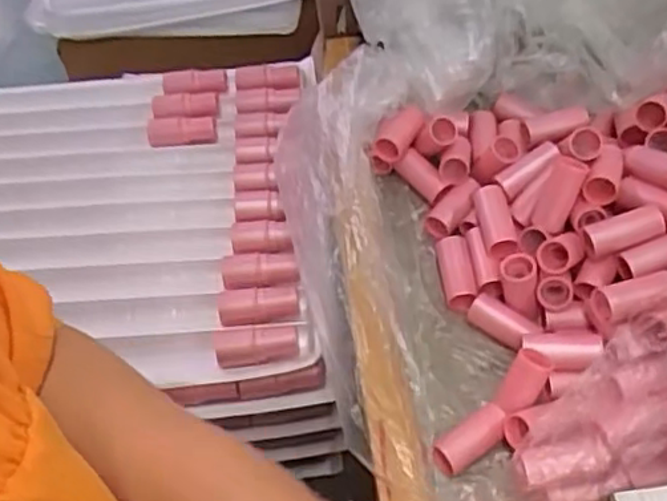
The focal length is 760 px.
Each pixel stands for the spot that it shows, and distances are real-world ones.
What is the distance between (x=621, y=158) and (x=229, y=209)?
0.947ft

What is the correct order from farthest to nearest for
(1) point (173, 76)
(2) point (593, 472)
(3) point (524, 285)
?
(1) point (173, 76)
(3) point (524, 285)
(2) point (593, 472)

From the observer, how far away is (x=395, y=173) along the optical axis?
0.565 meters

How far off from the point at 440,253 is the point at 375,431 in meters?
0.149

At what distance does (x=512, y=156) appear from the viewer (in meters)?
0.531

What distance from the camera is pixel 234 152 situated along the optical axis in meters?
0.629

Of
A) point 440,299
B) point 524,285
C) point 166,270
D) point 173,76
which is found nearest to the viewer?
point 524,285

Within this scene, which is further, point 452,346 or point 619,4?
point 619,4

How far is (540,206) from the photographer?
503 millimetres

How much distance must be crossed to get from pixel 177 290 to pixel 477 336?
0.221m

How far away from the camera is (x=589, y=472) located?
0.399 meters

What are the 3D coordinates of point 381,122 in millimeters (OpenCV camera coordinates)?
(36, -95, 567)

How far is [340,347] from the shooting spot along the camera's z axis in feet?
1.493

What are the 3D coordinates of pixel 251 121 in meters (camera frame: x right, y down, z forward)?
(-0.069, -0.109, 0.645)

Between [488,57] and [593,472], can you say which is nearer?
[593,472]

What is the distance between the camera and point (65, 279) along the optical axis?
0.569 meters

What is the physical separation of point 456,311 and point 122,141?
33.8 cm

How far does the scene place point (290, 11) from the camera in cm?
120.9

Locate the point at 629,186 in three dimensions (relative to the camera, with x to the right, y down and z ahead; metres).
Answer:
(0.189, -0.041, 0.489)

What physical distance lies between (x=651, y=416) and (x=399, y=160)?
0.802 feet

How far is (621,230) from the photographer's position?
18.27 inches

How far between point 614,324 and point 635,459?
0.245 feet

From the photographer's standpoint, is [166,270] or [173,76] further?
[173,76]
